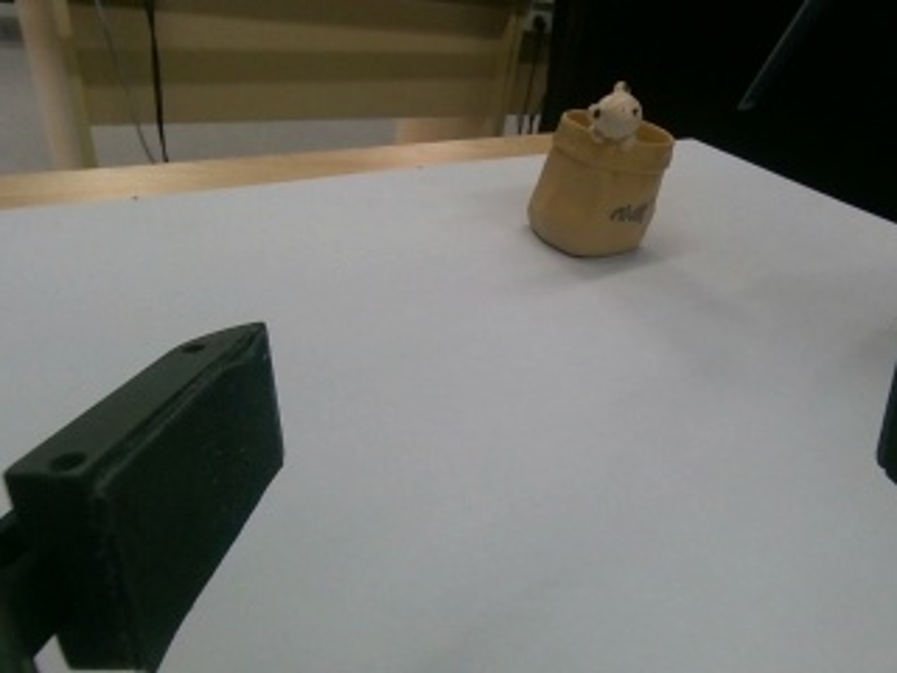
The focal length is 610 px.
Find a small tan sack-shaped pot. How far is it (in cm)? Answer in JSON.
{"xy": [592, 206], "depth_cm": 37.6}
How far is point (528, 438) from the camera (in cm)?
24.8
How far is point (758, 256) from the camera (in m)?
0.456
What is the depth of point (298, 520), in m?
0.195
